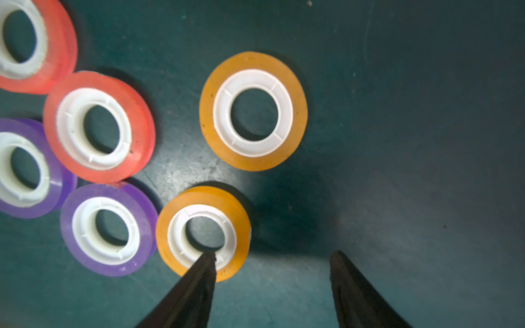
The separation between the fingertips and the orange tape roll at pixel (252,70) measures 94 millimeters.
